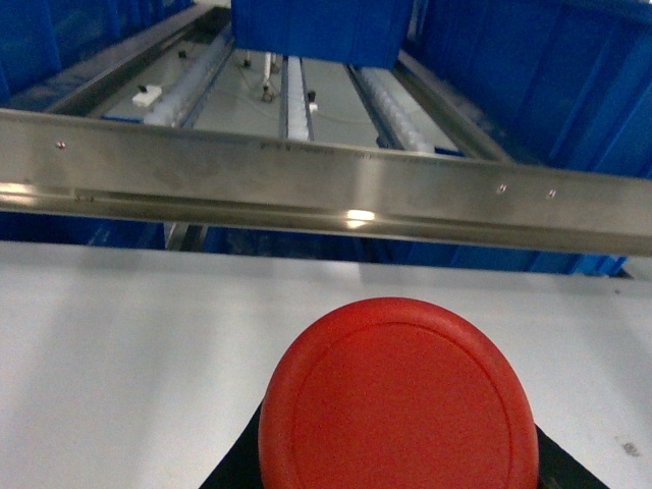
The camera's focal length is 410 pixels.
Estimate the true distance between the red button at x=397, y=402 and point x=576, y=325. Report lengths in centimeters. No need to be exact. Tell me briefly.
roughly 54 centimeters
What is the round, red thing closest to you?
a smooth red disc
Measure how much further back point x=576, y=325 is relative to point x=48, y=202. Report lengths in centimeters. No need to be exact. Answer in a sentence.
My estimate is 13 centimeters.
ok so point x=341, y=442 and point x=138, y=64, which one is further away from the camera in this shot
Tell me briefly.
Probably point x=138, y=64.
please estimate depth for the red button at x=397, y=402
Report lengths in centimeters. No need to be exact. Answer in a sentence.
It's about 6 centimeters away.
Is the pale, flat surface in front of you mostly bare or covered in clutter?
The pale surface is mostly bare.
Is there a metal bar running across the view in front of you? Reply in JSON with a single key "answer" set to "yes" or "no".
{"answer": "yes"}
